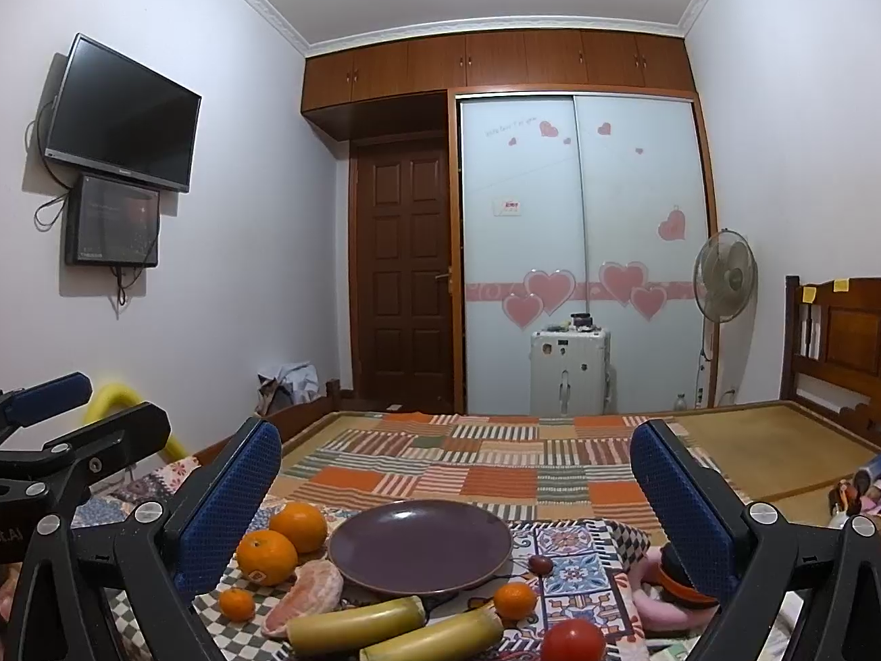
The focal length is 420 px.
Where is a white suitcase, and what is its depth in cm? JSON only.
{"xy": [568, 365], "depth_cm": 189.7}
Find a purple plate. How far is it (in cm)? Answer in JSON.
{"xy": [407, 547], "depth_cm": 40.5}
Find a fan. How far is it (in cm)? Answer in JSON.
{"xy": [726, 273], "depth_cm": 160.5}
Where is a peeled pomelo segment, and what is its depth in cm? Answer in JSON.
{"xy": [317, 591], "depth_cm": 29.1}
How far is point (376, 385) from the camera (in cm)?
311.2
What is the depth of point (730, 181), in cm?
183.7
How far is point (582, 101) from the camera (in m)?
2.197
